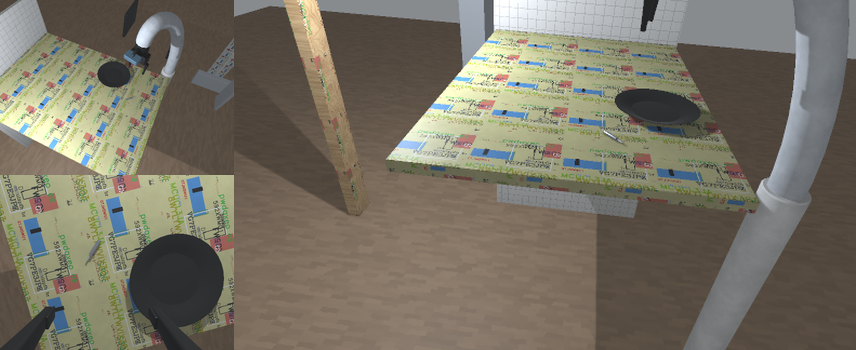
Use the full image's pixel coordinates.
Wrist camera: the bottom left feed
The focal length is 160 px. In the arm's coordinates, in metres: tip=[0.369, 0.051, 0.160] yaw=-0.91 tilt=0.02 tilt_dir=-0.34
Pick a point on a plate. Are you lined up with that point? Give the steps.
Plate: at (177, 278)
Going straight down, the gripper lands at: (100, 260)
Offset right in the picture ~ 0.189 m
Offset up in the picture ~ -0.043 m
Picture right, in the arm's axes = (cos(yaw), sin(yaw)) = (cos(-0.91), sin(-0.91)) = (0.614, -0.790)
Picture up, in the arm's axes = (-sin(yaw), cos(yaw)) = (0.790, 0.614)
Move = offset right * picture right + offset up * picture up = 0.189 * (0.614, -0.790) + (-0.043) * (0.790, 0.614) = (0.082, -0.176) m
Goal = tip + move = (0.369, 0.051) + (0.082, -0.176) = (0.451, -0.125) m
Distance to move = sqrt(0.082**2 + (-0.176)**2) = 0.194 m
Lined up (within 0.02 m)? 0.194 >= 0.02, so no
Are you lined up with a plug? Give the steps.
Plug: at (93, 249)
Going straight down, the gripper lands at: (100, 260)
Offset right in the picture ~ -0.016 m
Offset up in the picture ~ 0.028 m
Picture right, in the arm's axes = (cos(yaw), sin(yaw)) = (cos(-0.91), sin(-0.91)) = (0.614, -0.790)
Picture up, in the arm's axes = (-sin(yaw), cos(yaw)) = (0.790, 0.614)
Move = offset right * picture right + offset up * picture up = -0.016 * (0.614, -0.790) + 0.028 * (0.790, 0.614) = (0.012, 0.030) m
Goal = tip + move = (0.369, 0.051) + (0.012, 0.030) = (0.381, 0.081) m
Distance to move = sqrt(0.012**2 + 0.030**2) = 0.032 m
Lined up (within 0.02 m)? 0.032 >= 0.02, so no
